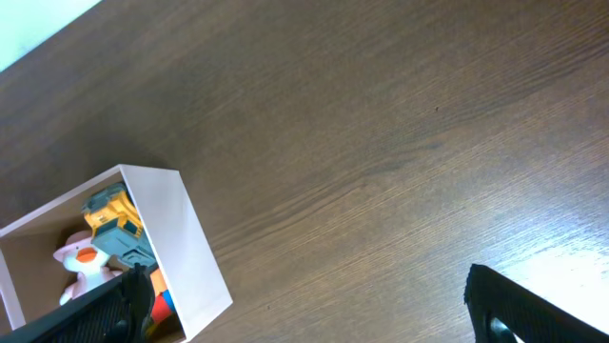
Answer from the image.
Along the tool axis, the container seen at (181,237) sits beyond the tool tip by 21 cm.
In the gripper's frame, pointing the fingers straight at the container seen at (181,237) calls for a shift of 14 cm to the left and 14 cm down.
